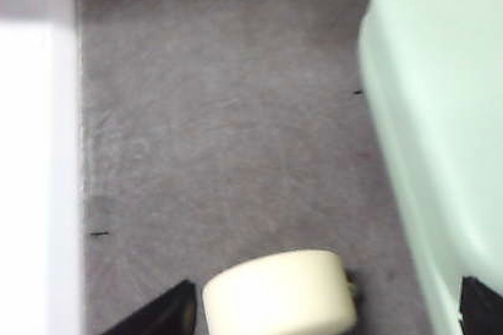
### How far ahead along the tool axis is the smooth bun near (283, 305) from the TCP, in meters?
0.084 m.

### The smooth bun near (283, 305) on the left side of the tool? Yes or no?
Yes.

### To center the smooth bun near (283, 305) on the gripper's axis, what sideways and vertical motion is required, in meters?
Left by 0.019 m and down by 0.061 m.

